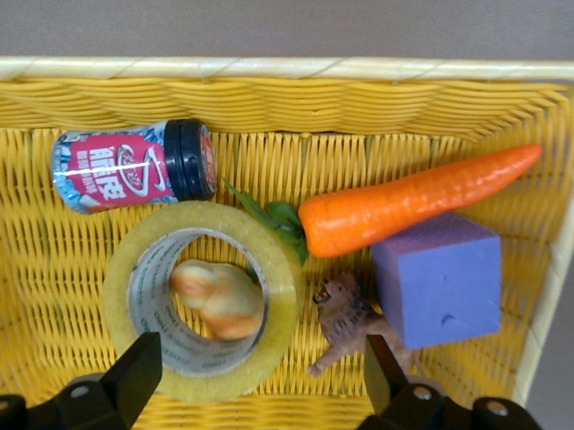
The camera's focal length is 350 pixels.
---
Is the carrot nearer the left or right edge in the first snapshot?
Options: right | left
right
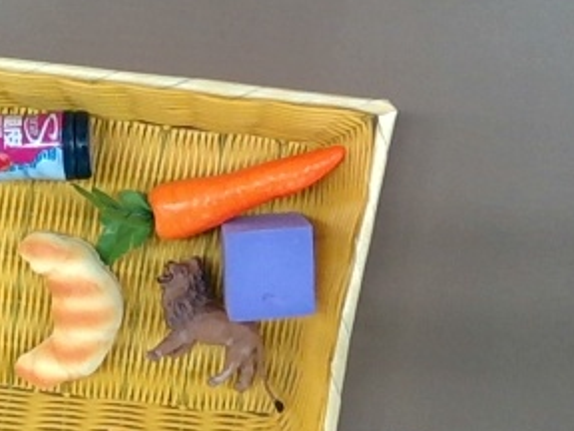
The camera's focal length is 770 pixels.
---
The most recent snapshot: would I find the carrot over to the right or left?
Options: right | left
left
